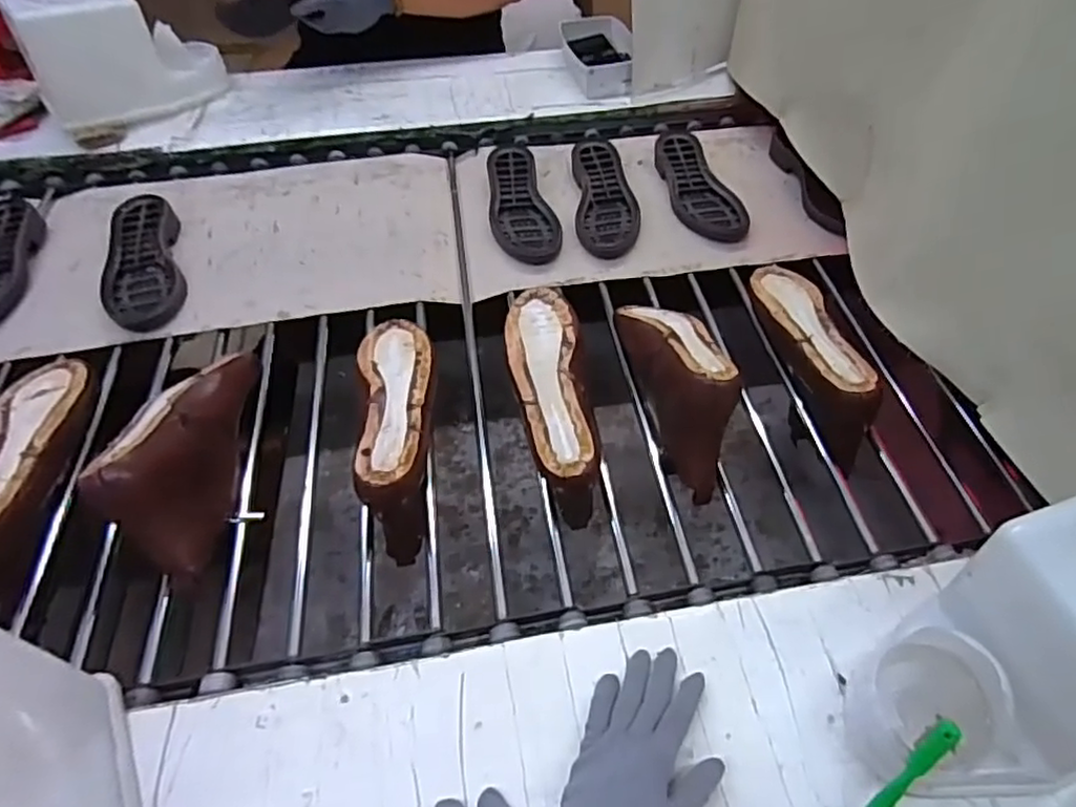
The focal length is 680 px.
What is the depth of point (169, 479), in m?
0.612
